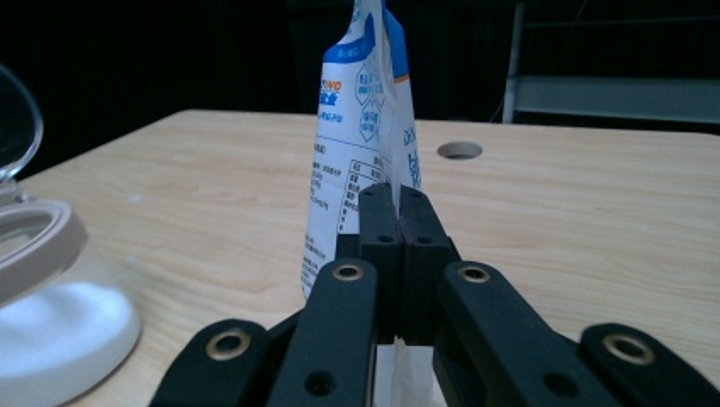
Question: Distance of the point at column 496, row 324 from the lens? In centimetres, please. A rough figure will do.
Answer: 6 centimetres.

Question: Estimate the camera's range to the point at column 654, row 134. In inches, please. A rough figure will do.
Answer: Maybe 15 inches.

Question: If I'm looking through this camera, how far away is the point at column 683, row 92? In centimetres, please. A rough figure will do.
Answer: Approximately 120 centimetres.

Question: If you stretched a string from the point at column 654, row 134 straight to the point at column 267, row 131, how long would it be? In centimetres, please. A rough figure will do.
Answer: About 47 centimetres apart.

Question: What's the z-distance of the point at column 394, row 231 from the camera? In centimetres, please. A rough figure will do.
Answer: Close to 9 centimetres.

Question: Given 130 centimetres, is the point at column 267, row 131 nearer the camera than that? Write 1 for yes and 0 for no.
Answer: 1

